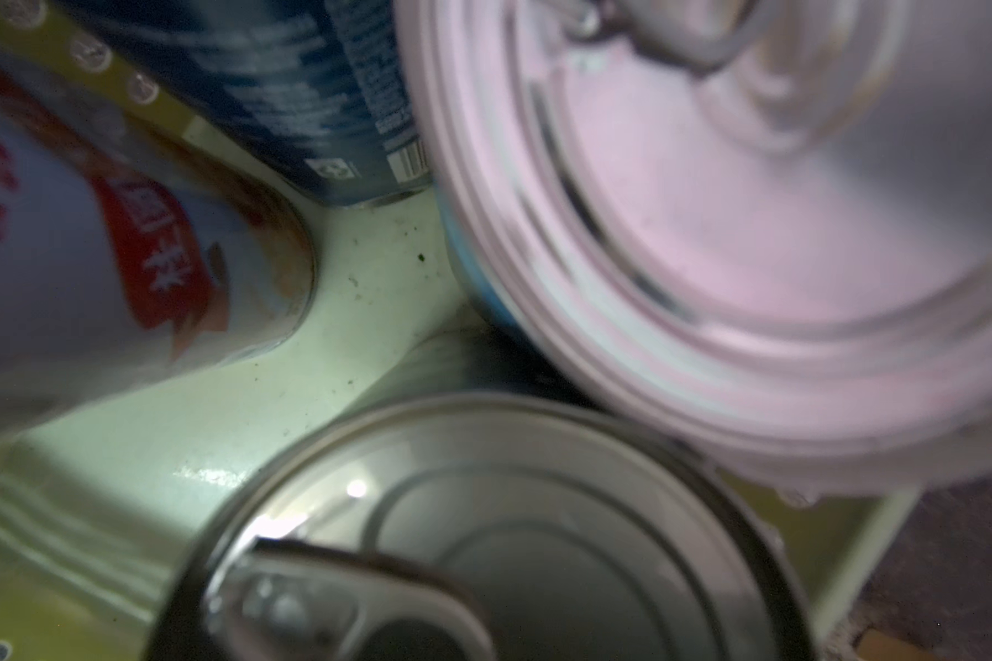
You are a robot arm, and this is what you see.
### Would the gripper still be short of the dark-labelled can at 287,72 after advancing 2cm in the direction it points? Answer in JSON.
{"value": false}

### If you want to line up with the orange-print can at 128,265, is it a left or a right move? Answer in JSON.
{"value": "left"}

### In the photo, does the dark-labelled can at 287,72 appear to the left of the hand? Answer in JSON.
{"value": true}

